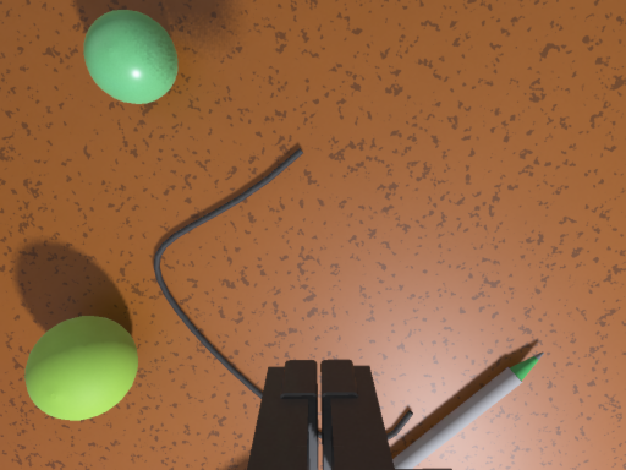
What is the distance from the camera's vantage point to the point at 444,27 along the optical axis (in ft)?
0.72

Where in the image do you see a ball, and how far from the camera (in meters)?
[81,367], 0.216 meters

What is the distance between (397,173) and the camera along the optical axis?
0.784ft

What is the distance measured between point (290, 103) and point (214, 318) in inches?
5.43

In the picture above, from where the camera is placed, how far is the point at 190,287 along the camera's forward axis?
0.26 m

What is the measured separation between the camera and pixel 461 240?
0.25m

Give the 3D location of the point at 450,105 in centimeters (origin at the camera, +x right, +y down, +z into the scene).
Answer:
(7.5, -7.1, 23.0)

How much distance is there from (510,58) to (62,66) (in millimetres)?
242

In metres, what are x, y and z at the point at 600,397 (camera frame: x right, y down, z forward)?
(0.184, 0.103, 0.268)

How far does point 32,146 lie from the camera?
24.1 cm

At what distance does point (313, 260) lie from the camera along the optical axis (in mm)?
252

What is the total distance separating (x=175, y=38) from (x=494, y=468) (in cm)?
33.2

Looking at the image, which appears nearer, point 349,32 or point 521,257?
point 349,32

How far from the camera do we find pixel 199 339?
26.3 cm

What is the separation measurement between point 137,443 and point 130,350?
0.296ft

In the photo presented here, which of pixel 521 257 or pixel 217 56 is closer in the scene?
pixel 217 56

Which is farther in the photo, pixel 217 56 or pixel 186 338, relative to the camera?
pixel 186 338

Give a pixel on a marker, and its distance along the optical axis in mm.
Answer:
(465, 414), 262 mm

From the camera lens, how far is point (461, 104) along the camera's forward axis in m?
0.23
